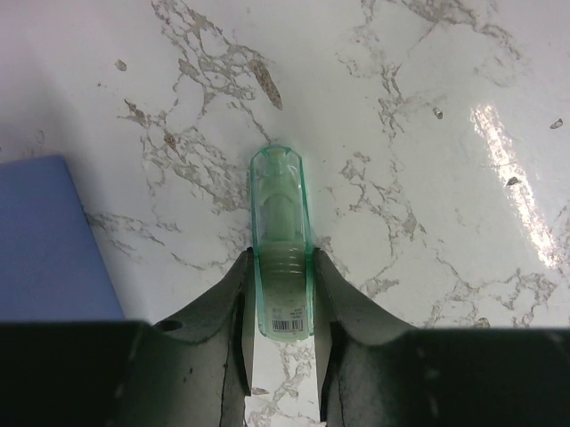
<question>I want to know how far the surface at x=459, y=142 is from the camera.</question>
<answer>127 millimeters</answer>
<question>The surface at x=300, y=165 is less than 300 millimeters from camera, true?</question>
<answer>yes</answer>
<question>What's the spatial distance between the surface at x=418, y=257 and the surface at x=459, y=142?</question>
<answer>48 millimeters</answer>
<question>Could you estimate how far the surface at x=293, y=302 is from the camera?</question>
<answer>146 millimeters</answer>
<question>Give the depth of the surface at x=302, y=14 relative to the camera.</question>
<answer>123 millimeters</answer>
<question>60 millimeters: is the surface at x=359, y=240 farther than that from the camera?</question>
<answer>yes</answer>
